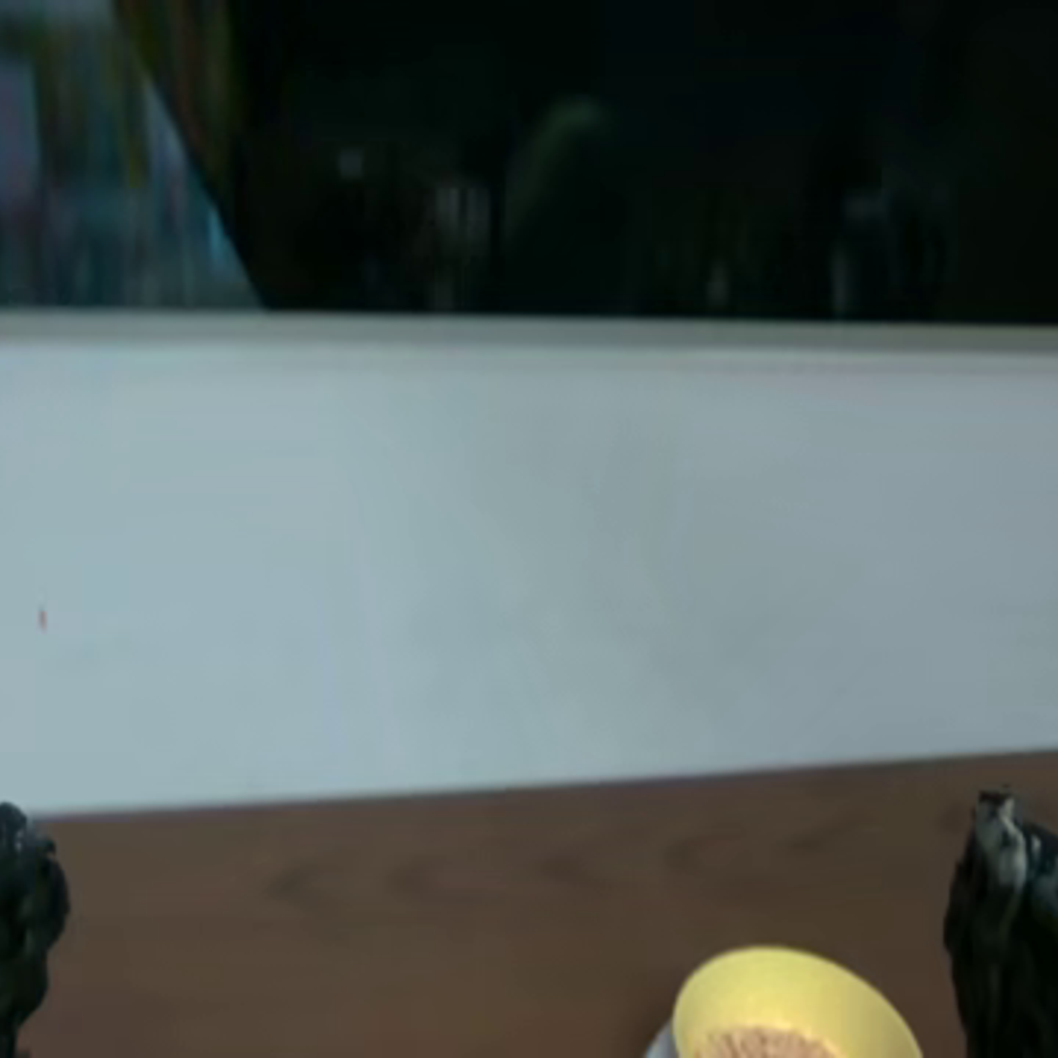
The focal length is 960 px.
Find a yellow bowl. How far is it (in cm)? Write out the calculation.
Location: (756, 985)
Edges: (677, 1002), (886, 1002)
Span in pixels = 886 - 677 = 209 px
Actual span ~ 11.0 cm
Distance = focal length * actual span / span in pixels = 960 * 11.0 / 209 = 50.5 cm
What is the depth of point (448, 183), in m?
0.649
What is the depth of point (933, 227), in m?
0.713
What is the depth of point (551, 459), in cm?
71.2
